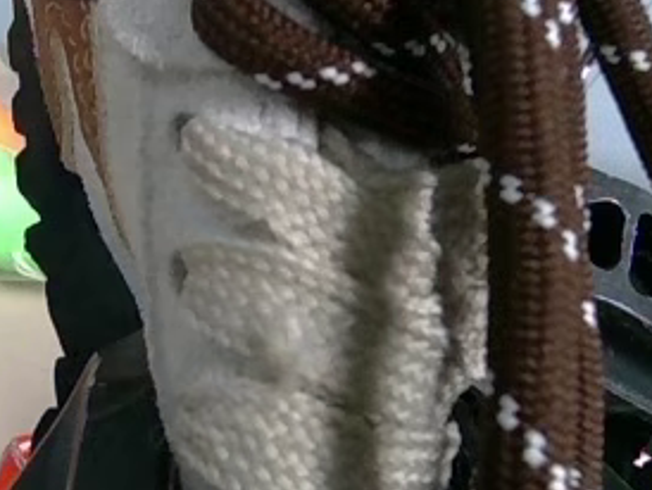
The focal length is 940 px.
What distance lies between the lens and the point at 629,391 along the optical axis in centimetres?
9.4

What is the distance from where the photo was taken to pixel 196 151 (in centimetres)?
6.3

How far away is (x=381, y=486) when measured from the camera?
0.06m

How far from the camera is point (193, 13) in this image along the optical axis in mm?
64

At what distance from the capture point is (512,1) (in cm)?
6.0

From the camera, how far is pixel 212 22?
6.2 cm

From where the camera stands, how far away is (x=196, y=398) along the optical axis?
6.2cm

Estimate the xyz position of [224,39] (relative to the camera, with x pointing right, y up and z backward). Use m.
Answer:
(-0.007, 0.013, -0.062)

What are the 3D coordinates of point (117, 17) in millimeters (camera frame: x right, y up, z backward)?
(-15, 16, -68)

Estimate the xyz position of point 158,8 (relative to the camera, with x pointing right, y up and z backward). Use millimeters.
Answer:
(-12, 17, -66)

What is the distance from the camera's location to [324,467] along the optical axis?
0.06 m

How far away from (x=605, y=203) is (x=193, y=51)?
50mm

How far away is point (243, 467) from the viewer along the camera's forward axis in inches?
2.36
